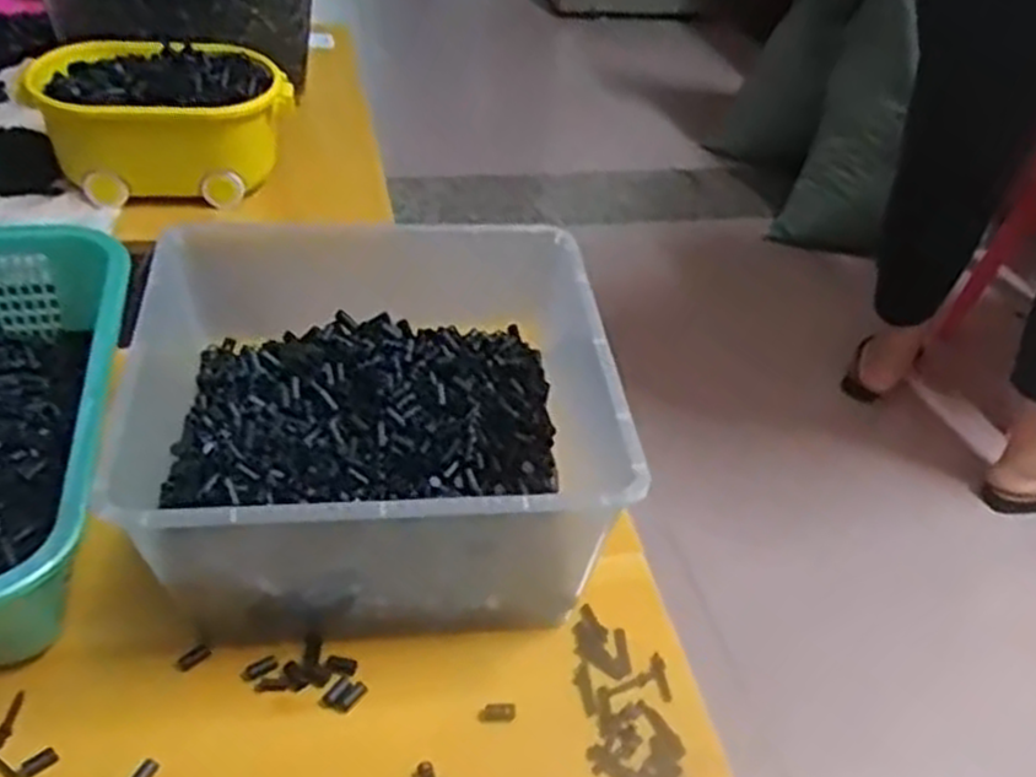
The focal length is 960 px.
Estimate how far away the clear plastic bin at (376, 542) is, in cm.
66.3
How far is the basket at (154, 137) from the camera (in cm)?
95.9
